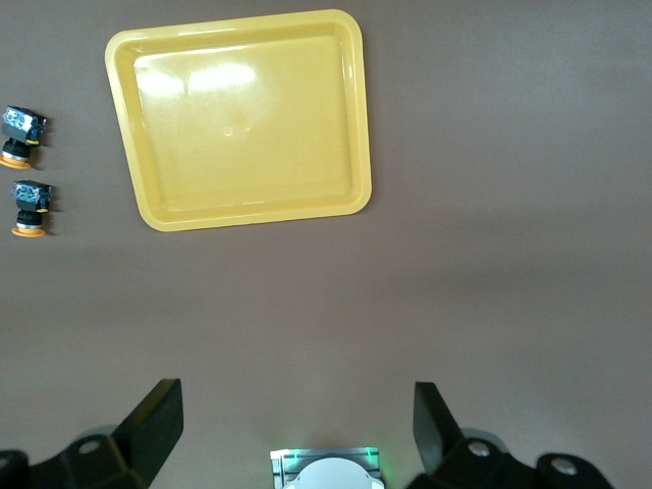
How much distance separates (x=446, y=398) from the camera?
67.9cm

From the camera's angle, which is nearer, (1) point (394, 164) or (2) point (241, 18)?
(2) point (241, 18)

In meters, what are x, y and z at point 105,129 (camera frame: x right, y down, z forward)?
(-0.318, -0.166, 0.557)

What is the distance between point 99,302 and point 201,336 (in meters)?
0.170

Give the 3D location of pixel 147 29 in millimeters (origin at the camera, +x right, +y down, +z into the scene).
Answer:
(-232, -278, 499)

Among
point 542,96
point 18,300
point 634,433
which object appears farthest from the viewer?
point 634,433

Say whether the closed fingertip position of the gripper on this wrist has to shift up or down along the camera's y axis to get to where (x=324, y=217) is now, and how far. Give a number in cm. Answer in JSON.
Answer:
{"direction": "up", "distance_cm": 10.3}

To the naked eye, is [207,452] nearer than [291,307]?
No

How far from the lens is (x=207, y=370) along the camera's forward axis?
2.173 feet

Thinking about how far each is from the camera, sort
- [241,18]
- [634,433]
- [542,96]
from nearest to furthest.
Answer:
1. [241,18]
2. [542,96]
3. [634,433]

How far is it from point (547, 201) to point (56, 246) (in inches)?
29.59

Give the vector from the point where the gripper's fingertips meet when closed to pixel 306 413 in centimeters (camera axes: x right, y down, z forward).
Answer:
(-2.8, 23.2, 52.2)

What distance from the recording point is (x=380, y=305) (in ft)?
2.073

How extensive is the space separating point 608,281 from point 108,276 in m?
0.793

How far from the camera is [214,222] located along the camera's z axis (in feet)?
1.863

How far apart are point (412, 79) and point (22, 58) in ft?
1.740

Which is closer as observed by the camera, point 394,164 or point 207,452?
point 394,164

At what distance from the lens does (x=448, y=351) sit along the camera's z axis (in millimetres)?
655

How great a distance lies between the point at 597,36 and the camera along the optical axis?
0.526m

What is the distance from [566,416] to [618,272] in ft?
0.893

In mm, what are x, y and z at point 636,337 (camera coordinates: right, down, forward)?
(512, 153, 650)

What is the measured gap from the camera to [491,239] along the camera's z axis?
1.979 ft

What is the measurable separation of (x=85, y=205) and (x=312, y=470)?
578 mm

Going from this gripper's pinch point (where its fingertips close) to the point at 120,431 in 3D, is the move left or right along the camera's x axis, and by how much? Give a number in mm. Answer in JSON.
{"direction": "left", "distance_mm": 50}

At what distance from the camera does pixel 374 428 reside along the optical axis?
0.695 m

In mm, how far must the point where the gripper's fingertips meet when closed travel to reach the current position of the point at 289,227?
444

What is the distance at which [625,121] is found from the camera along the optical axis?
0.556 meters
